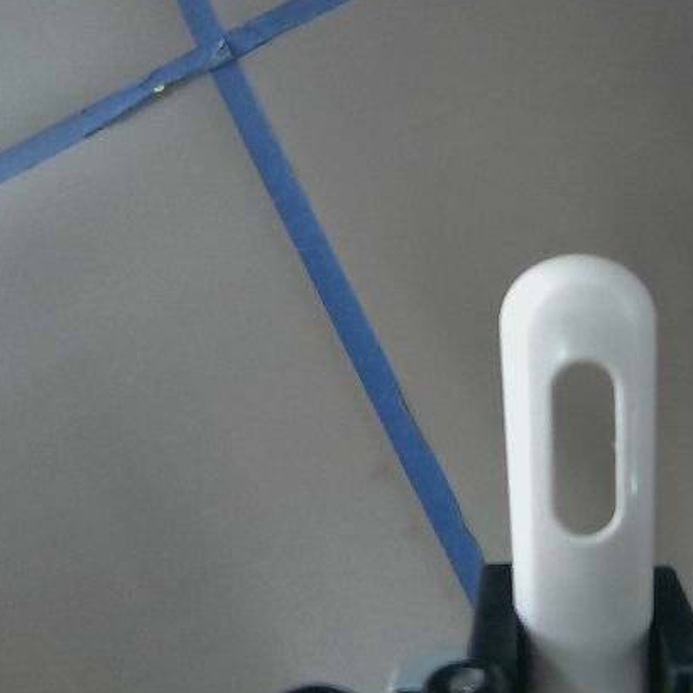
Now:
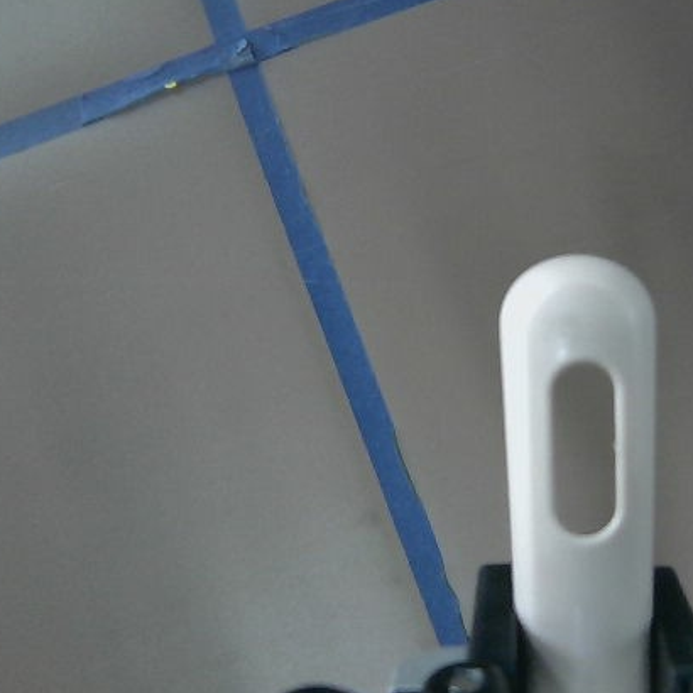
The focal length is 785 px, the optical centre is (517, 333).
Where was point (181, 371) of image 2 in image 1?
[189, 349]
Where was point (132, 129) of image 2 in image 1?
[128, 134]
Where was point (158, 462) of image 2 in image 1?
[173, 439]
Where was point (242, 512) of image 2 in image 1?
[257, 480]
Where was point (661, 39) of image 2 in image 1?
out of view
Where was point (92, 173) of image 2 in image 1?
[95, 178]
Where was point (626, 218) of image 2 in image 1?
[599, 150]
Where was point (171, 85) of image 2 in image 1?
[159, 89]
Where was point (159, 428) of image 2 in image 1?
[173, 407]
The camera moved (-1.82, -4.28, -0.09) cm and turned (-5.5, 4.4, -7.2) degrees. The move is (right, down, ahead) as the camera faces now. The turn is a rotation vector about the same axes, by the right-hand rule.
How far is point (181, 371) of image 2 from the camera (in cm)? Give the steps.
Same point in image 1: (189, 349)
Lens distortion: small
With the camera's turn undone = (189, 349) rotated by (5.5, -4.4, 7.2) degrees = (119, 226)
Parallax in y = 226 - 371 = -145 px
Pixels from centre = 226 - 333 = -107 px
Depth = (focal length × move down - pixels from centre × move ahead) / parallax = (785 × (-4.28) - (-107) × (-0.09)) / (-145) = (-3359.8 - 9.63) / (-145) = -3369.43 / (-145) = 23.2 cm
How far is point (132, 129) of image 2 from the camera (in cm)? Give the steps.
Same point in image 1: (128, 134)
Lens distortion: small
With the camera's turn undone = (128, 134) rotated by (5.5, -4.4, 7.2) degrees = (71, -14)
Parallax in y = -14 - 129 = -143 px
Pixels from centre = -14 - 333 = -347 px
Depth = (focal length × move down - pixels from centre × move ahead) / parallax = (785 × (-4.28) - (-347) × (-0.09)) / (-143) = (-3359.8 - 31.23) / (-143) = -3391.03 / (-143) = 23.7 cm
